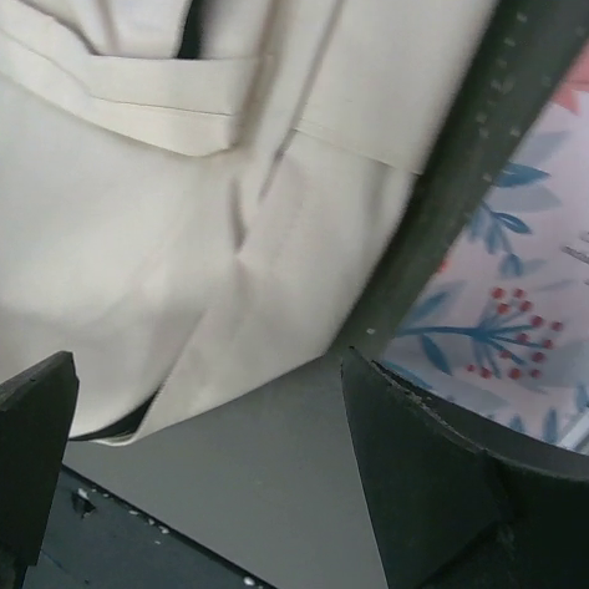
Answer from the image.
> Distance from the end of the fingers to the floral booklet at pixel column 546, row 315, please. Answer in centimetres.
9.3 centimetres
